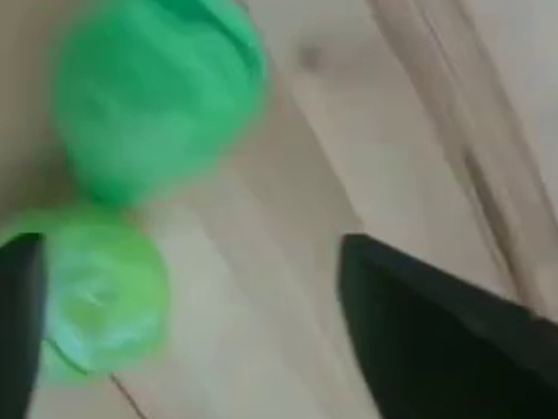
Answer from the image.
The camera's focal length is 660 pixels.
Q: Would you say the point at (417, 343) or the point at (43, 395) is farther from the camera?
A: the point at (43, 395)
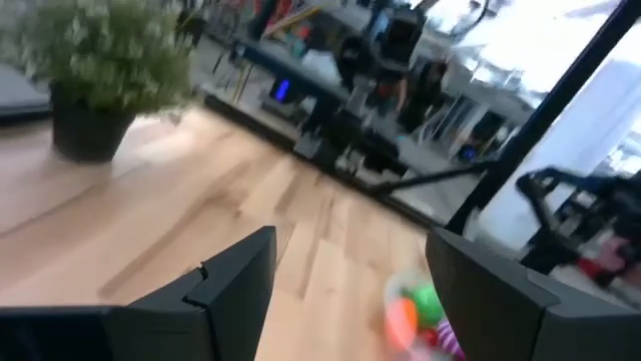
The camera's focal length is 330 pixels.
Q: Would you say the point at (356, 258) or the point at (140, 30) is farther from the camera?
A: the point at (356, 258)
